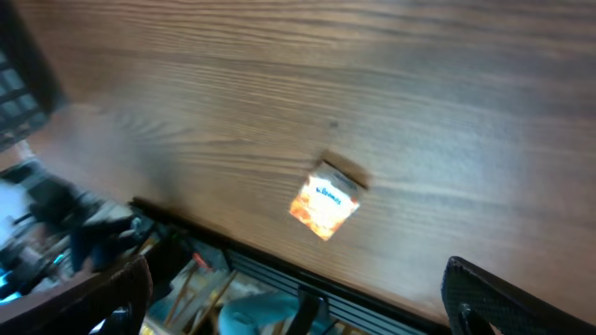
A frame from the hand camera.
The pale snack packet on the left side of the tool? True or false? false
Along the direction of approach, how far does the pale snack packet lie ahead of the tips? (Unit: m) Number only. 0.171
